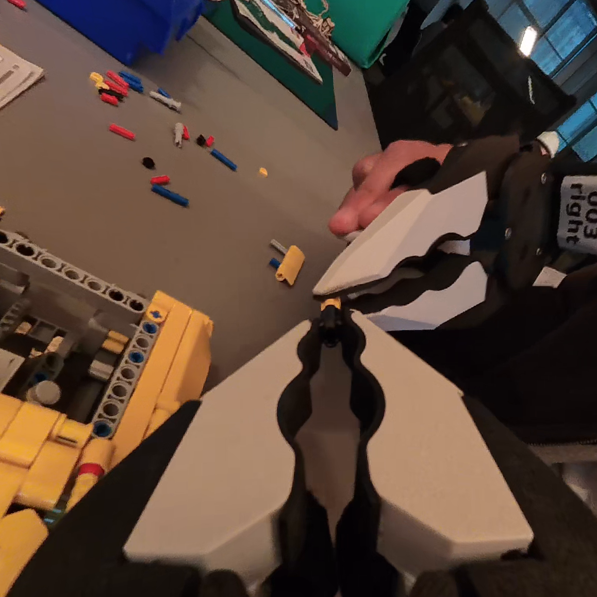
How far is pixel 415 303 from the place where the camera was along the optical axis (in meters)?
0.178

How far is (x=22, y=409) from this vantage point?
0.103m

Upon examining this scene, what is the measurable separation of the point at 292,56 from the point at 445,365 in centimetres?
65.5

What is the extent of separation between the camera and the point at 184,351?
169 mm

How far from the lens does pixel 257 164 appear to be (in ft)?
1.437

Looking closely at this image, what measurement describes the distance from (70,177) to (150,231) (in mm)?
50

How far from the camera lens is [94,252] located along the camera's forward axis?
24.1 centimetres

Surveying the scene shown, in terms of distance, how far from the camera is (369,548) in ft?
0.648

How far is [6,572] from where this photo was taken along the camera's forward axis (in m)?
0.080

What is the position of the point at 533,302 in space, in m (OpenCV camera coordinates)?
(0.236, 0.006, 0.393)

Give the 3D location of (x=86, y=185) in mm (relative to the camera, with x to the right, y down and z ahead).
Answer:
(-121, -62, 271)

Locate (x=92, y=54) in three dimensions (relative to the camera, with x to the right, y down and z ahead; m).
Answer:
(-0.157, -0.187, 0.379)

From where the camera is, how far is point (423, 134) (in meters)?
1.210

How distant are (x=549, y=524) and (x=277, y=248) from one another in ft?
1.025

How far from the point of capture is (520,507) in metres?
0.062
